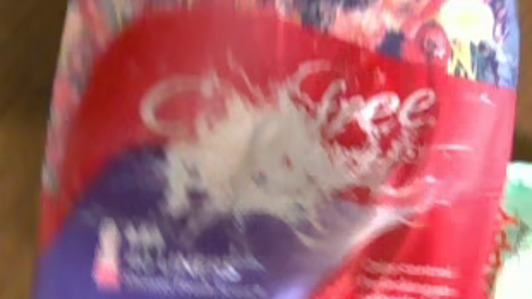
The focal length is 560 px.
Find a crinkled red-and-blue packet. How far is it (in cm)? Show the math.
Location: (284, 121)
Endpoints: (47, 151), (502, 178)
Span in pixels = √((502 - 47)² + (178 - 151)²) = 456 px
Actual span ≈ 12.4 cm
Depth = focal length · actual span / span in pixels = 560 · 12.4 / 456 = 15.2 cm
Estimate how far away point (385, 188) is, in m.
0.14
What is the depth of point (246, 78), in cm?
14.8
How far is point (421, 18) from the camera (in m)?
0.15
